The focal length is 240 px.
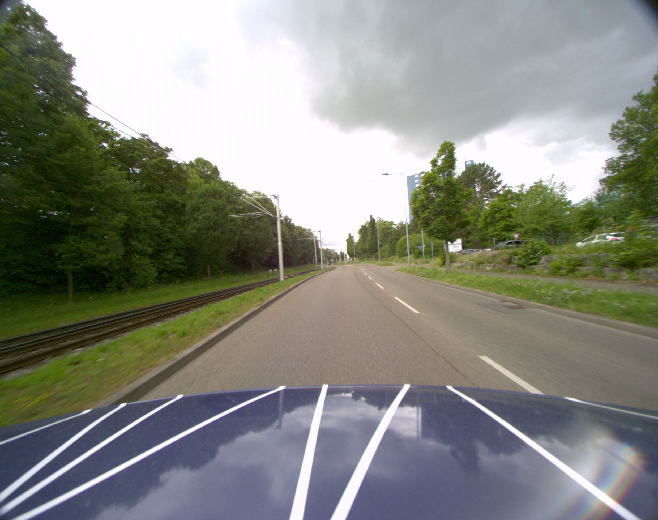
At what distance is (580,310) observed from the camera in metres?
6.24

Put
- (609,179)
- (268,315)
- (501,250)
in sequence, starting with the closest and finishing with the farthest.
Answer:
1. (268,315)
2. (501,250)
3. (609,179)

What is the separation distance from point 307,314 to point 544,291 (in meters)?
7.76

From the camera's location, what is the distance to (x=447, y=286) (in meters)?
12.5

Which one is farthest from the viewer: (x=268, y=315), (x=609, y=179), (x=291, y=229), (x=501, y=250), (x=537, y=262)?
(x=291, y=229)

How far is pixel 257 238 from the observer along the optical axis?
1299 inches

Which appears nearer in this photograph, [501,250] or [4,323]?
[4,323]

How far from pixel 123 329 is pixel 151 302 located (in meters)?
6.89

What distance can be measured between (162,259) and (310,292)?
1732cm

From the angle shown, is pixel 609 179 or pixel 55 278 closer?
pixel 55 278

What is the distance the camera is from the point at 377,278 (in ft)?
66.4

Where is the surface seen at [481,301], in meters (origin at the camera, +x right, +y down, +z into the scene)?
(5.55, 1.50, 8.91)

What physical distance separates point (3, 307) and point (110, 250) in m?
5.24

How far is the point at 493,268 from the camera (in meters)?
17.2

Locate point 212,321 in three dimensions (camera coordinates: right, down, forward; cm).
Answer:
(-304, 161, 623)

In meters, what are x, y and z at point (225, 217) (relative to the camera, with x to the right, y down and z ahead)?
(-10.36, -4.21, 23.98)

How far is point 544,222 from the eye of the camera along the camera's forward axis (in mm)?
33096

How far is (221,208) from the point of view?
23.4 metres

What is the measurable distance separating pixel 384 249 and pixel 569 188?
151ft

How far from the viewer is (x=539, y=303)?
719 cm

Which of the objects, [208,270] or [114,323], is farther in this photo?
[208,270]

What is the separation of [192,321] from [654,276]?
1483 cm

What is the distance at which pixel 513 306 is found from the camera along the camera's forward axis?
24.8 ft
